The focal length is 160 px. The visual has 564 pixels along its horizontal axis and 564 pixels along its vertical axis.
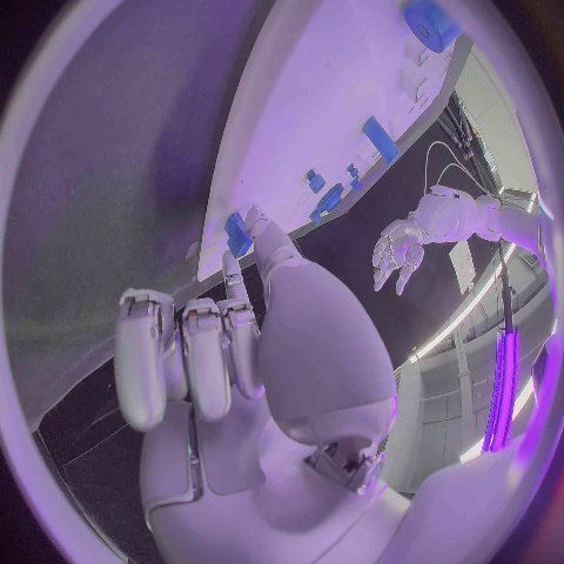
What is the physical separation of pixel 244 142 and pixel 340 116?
0.237 feet

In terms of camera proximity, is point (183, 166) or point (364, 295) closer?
point (183, 166)

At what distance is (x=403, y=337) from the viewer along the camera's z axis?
35.66 inches

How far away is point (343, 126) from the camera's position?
0.309 ft

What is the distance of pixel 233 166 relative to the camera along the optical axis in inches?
3.05

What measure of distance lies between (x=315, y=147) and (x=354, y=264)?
1005 mm

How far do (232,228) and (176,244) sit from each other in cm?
4.8

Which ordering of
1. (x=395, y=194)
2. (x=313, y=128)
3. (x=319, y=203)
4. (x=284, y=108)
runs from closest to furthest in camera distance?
(x=284, y=108) → (x=313, y=128) → (x=319, y=203) → (x=395, y=194)

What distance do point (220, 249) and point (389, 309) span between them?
1150mm

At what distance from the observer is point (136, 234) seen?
7.5 cm

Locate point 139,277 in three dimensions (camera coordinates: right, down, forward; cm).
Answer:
(-11.4, -0.2, 10.3)

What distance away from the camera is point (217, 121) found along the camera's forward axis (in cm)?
6.2

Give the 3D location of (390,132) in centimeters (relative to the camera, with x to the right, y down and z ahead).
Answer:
(18.9, -19.9, 17.8)

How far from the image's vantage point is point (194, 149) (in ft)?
0.217

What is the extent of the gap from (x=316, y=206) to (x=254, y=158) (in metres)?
0.234

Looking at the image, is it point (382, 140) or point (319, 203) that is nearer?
point (382, 140)

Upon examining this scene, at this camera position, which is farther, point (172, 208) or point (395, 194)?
point (395, 194)

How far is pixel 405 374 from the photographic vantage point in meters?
1.566

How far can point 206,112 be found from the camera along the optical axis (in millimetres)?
54

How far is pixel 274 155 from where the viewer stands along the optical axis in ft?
0.273

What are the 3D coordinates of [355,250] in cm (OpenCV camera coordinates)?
(51.9, -16.2, 96.7)

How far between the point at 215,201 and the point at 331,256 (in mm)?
1013

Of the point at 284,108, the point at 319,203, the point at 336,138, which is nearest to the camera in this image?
the point at 284,108
